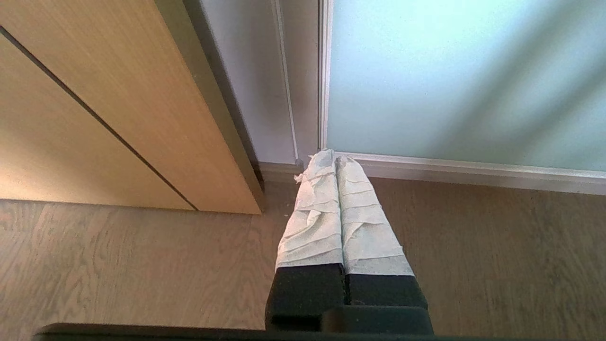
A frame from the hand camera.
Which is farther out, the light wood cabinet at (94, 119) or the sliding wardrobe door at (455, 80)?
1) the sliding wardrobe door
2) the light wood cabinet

1

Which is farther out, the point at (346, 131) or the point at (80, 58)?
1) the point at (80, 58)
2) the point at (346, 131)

2

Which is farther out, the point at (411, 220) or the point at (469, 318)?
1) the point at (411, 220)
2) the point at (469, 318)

1

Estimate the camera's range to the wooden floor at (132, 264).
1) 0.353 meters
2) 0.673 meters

2

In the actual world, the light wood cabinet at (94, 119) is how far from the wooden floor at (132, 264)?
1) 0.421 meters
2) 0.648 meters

1

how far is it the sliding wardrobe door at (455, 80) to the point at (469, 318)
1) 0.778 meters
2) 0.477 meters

2

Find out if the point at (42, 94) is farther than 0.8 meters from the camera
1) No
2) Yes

1

